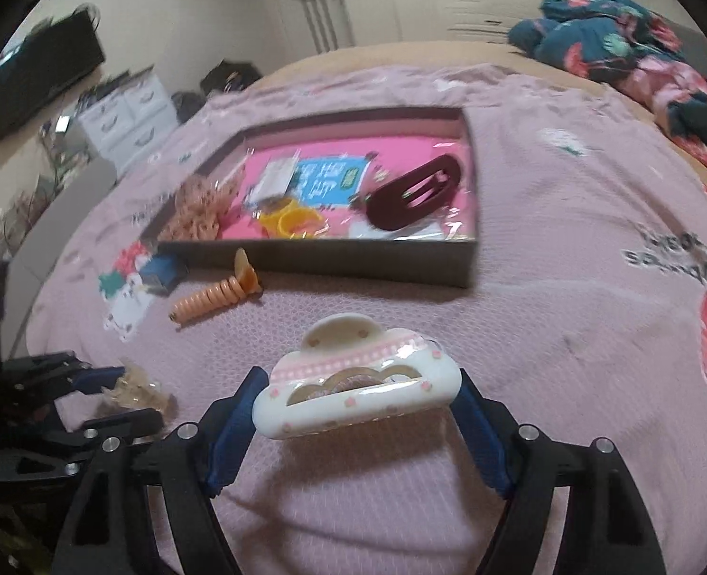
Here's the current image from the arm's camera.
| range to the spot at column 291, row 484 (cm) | 12 |
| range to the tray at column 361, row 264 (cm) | 18 |
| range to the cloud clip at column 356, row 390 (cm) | 10 |
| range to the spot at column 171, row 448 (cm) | 6 |
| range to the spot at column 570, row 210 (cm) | 18 |
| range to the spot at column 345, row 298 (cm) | 18 |
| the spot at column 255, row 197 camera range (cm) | 25 |
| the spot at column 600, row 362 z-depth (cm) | 11 |
